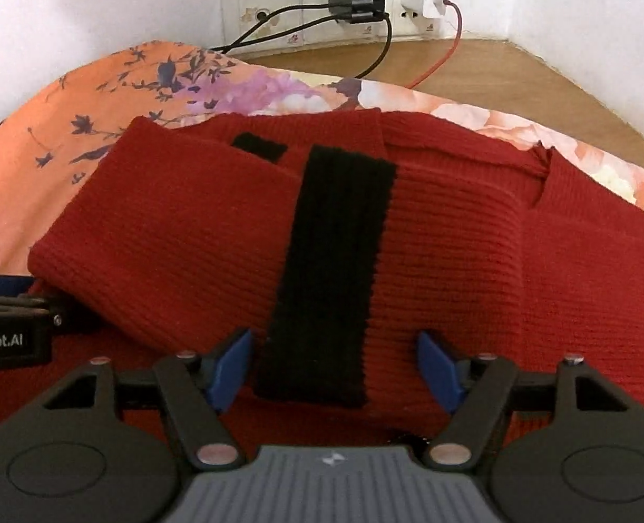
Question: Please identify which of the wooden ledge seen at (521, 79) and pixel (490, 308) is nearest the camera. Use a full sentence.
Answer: Between the wooden ledge seen at (521, 79) and pixel (490, 308), the one more in the foreground is pixel (490, 308).

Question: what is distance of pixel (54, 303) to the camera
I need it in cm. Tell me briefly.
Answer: Pixel (54, 303) lies at roughly 15.2 centimetres from the camera.

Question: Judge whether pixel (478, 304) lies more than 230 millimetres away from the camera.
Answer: no

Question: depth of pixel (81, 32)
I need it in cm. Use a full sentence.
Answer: The estimated depth of pixel (81, 32) from the camera is 30.0 centimetres.

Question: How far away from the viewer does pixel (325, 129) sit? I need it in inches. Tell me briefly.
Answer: From the lens, pixel (325, 129) is about 10.5 inches away.

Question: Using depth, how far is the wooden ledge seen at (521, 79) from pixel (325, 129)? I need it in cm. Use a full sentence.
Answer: Between the wooden ledge seen at (521, 79) and pixel (325, 129), the distance is 30.6 centimetres.

